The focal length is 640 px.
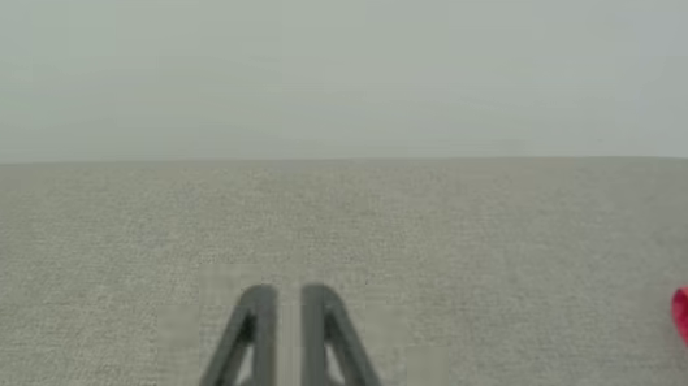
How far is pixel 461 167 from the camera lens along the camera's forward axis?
1.620ft

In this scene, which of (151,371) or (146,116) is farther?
(146,116)

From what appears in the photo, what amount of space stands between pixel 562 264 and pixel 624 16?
349mm

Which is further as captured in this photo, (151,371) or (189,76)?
(189,76)

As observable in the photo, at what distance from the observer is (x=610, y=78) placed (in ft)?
2.135

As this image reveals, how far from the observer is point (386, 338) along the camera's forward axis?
0.304 meters

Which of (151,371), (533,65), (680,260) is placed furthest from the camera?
(533,65)

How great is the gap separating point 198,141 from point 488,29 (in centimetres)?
30.6

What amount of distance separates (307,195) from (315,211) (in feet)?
0.087

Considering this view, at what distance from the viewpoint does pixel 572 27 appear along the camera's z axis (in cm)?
62.8

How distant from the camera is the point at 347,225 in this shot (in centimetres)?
40.1

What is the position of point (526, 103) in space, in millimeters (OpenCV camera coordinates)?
(177, -86, 661)

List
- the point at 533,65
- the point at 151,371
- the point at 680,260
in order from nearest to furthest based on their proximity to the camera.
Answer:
the point at 151,371, the point at 680,260, the point at 533,65

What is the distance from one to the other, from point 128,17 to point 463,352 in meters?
0.482

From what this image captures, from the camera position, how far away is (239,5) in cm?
61.6

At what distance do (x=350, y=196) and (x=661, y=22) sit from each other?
1.212ft

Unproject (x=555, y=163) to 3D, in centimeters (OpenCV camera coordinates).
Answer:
(15.9, -2.1, 50.7)

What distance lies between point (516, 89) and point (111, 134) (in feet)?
1.368

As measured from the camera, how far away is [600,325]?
32.0cm

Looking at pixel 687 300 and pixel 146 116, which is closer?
pixel 687 300

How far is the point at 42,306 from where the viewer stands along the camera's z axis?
321mm

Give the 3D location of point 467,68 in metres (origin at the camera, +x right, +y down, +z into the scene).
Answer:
(0.117, -0.118, 0.644)

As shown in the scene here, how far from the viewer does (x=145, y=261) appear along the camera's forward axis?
36.0 cm
